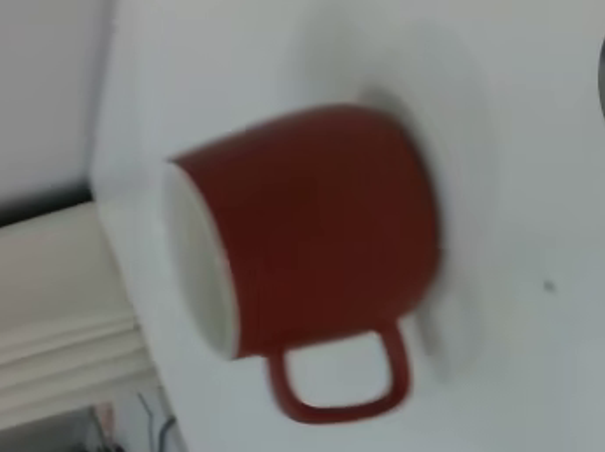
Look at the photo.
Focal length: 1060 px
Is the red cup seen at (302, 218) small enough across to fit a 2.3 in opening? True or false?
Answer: false
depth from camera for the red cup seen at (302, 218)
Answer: The camera is 37.8 cm from the red cup seen at (302, 218).
